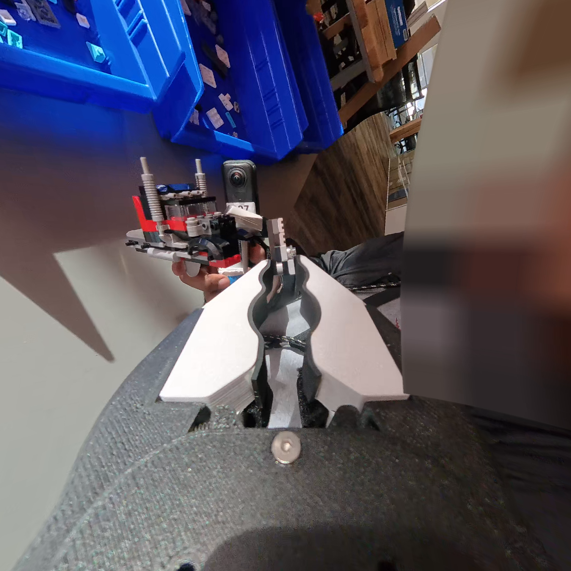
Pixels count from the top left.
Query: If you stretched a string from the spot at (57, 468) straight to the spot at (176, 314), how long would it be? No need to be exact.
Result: 16cm
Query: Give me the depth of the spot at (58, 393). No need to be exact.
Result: 20cm
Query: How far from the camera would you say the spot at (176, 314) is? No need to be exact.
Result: 29cm
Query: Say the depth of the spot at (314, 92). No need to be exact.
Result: 58cm
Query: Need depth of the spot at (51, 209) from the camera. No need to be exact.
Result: 21cm
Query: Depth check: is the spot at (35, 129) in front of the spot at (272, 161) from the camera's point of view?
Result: Yep
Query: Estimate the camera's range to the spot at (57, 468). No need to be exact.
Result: 19cm
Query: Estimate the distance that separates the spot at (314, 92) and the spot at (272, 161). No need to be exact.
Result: 29cm
